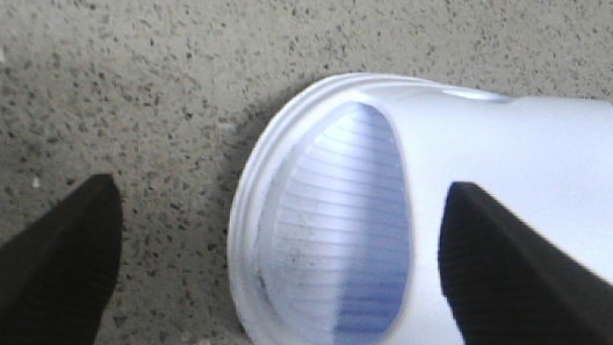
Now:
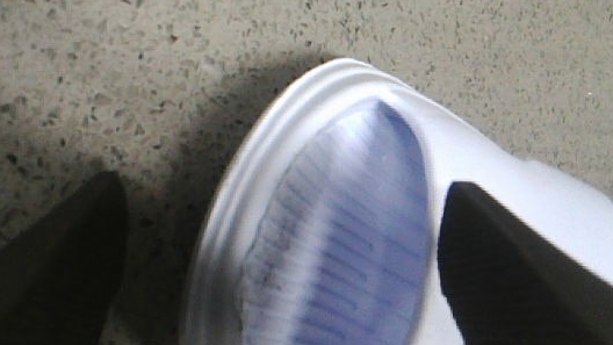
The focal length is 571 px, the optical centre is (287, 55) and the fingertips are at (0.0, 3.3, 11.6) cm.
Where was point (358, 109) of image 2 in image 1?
[339, 115]
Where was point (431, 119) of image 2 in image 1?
[401, 101]
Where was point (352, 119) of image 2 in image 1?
[337, 124]
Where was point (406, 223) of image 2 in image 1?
[394, 202]
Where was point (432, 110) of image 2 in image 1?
[407, 92]
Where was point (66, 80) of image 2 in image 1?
[124, 171]
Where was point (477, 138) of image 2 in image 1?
[454, 98]
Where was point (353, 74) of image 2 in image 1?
[328, 90]
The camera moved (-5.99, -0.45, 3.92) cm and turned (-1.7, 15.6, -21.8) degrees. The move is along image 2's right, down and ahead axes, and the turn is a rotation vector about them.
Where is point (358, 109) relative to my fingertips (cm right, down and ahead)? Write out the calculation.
Same point in image 1: (339, 115)
Lens distortion: small
With the camera's turn undone = (339, 115) rotated by (1.7, -15.6, 21.8) degrees = (163, 85)
Parallax in x = 163 − 358 = -195 px
Pixels from centre = 163 − 287 = -124 px
Depth = (focal length × move right − pixels from centre × move ahead) ÷ parallax = (571 × (-5.99) − (-124) × 3.92) ÷ (-195) = (-3420.29 − (-486.08)) ÷ (-195) = -2934.21 ÷ (-195) = 15.0 cm
Right of the camera = (x − centre x) × depth ÷ focal length = (358 − 287) × 15.0 ÷ 571 = 1.9 cm
Down from the camera = (y − centre y) × depth ÷ focal length = (109 − 55) × 15.0 ÷ 571 = 1.4 cm
From the fingertips = (right, down, depth) − fingertips = (1.9, 1.4, 15.0) − (0.0, 3.3, 11.6) = (1.9, -1.9, 3.4) cm
Would closing now pinch that exact spot? no
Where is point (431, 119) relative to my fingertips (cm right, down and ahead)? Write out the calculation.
Same point in image 1: (401, 101)
Lens distortion: small
With the camera's turn undone = (401, 101) rotated by (1.7, -15.6, 21.8) degrees = (226, 93)
Parallax in x = 226 − 431 = -205 px
Pixels from centre = 226 − 287 = -61 px
Depth = (focal length × move right − pixels from centre × move ahead) ÷ parallax = (571 × (-5.99) − (-61) × 3.92) ÷ (-205) = (-3420.29 − (-239.12)) ÷ (-205) = -3181.17 ÷ (-205) = 15.5 cm
Right of the camera = (x − centre x) × depth ÷ focal length = (431 − 287) × 15.5 ÷ 571 = 3.9 cm
Down from the camera = (y − centre y) × depth ÷ focal length = (119 − 55) × 15.5 ÷ 571 = 1.7 cm
From the fingertips = (right, down, depth) − fingertips = (3.9, 1.7, 15.5) − (0.0, 3.3, 11.6) = (3.9, -1.6, 3.9) cm
Would closing now pinch that exact spot? no
